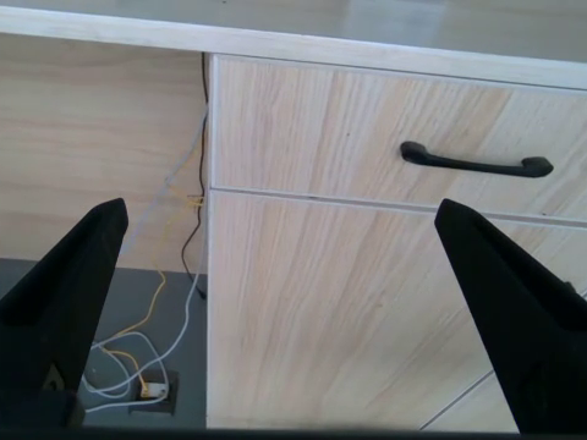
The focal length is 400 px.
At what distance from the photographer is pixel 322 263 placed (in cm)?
44.7

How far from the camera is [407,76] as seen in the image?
0.972ft

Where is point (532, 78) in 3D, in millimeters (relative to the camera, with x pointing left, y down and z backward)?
(-162, -96, -302)

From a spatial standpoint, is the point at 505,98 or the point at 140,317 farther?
the point at 140,317

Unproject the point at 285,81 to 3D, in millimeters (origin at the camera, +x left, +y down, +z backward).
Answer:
(5, -96, -294)

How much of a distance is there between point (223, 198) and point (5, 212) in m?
1.040

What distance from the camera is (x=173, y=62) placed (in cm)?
81.3

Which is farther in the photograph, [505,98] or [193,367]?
[193,367]

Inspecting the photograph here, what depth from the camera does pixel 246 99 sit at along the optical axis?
0.994ft

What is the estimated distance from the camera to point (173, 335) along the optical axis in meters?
1.142

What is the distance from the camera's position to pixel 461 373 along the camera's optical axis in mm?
650

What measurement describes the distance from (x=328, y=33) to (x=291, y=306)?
324 millimetres

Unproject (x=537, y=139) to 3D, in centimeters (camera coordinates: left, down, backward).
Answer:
(-18.6, -6.1, -33.9)

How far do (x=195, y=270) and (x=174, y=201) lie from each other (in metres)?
0.293

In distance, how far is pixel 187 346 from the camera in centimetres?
112.8

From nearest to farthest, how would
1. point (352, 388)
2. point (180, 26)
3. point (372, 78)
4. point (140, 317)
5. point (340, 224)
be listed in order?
1. point (180, 26)
2. point (372, 78)
3. point (340, 224)
4. point (352, 388)
5. point (140, 317)

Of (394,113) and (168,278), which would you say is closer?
(394,113)

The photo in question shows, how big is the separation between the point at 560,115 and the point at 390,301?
262 millimetres

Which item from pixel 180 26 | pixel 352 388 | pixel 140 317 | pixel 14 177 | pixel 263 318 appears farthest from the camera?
pixel 140 317

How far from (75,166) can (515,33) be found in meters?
0.967

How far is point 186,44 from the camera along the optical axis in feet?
0.894

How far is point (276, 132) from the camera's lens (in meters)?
0.324

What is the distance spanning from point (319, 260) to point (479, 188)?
0.165 metres
